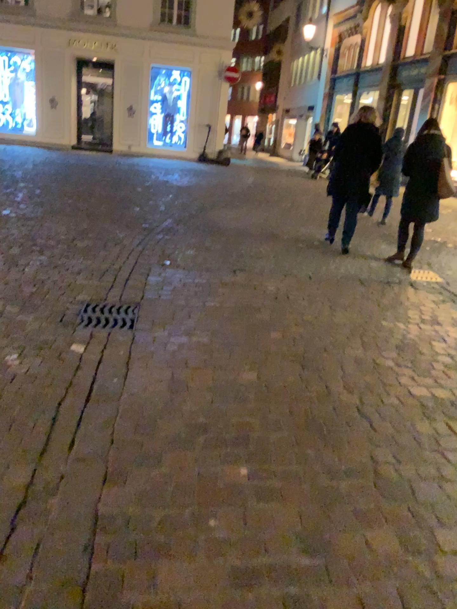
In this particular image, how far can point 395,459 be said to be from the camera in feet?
6.99

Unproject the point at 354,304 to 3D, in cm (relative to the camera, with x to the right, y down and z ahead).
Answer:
(104, 5, 410)

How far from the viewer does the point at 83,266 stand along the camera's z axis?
4484 millimetres

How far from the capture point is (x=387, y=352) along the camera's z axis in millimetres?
3242

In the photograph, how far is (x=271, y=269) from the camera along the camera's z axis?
4.87 metres

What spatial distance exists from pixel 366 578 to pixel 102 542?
834 mm

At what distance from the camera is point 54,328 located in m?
3.18

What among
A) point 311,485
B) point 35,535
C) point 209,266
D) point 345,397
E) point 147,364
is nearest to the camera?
point 35,535

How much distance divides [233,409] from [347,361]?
946 mm

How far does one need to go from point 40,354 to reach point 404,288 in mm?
3355

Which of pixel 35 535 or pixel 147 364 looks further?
pixel 147 364

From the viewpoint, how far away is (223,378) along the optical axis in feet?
8.90

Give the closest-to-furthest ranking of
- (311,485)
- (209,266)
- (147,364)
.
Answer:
(311,485)
(147,364)
(209,266)

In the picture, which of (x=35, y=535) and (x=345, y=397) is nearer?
(x=35, y=535)

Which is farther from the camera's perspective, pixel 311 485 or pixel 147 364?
pixel 147 364

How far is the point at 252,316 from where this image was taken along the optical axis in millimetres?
3639

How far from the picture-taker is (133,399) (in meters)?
2.45

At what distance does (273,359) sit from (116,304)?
1.34 m

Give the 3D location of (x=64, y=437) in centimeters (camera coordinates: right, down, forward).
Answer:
(-69, 59, 212)

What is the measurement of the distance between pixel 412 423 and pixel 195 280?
2382 mm

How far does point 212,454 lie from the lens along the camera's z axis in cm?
207

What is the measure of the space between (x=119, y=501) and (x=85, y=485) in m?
0.16

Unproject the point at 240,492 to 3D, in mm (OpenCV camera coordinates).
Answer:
(48, 725, 1868)
